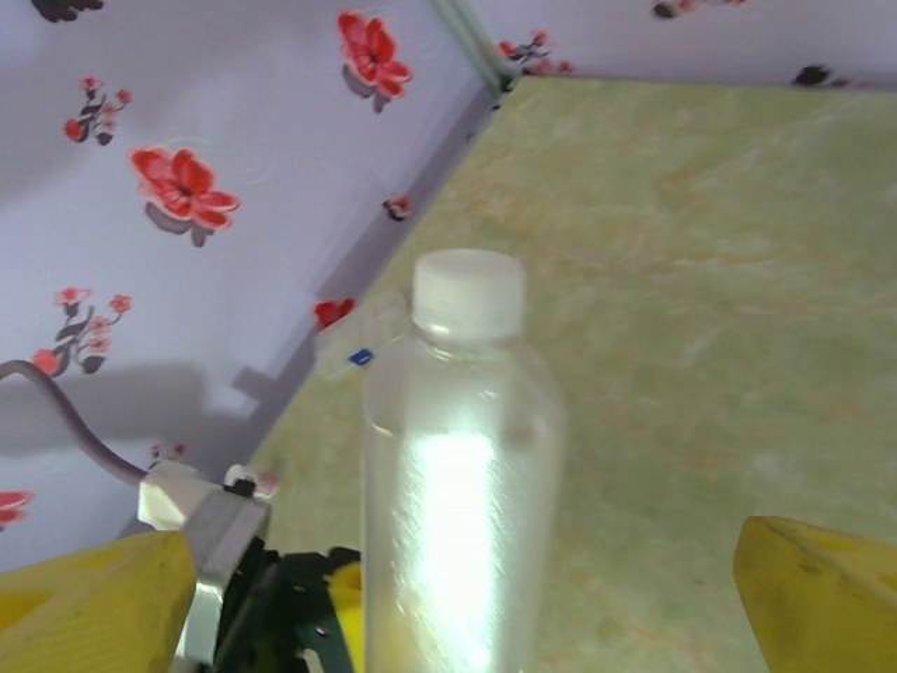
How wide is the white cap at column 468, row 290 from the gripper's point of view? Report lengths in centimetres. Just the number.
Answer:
2.9
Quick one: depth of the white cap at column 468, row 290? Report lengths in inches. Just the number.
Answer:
5.4
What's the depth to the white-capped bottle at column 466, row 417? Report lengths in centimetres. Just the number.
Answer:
13.5
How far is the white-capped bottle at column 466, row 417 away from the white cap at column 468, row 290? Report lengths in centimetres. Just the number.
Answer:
3.1
